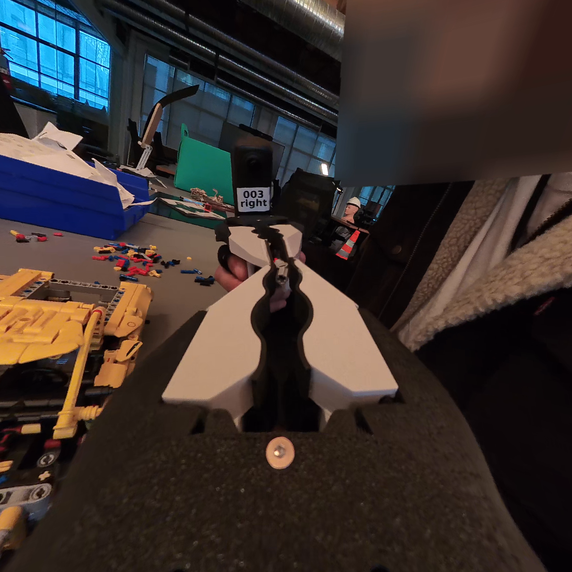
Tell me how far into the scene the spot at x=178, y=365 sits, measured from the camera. 7.2 centimeters
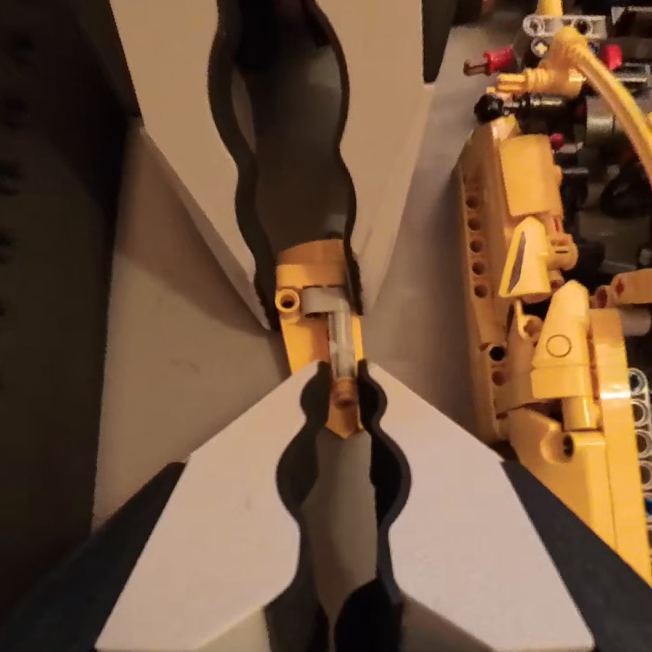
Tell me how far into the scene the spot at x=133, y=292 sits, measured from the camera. 17.4 centimeters
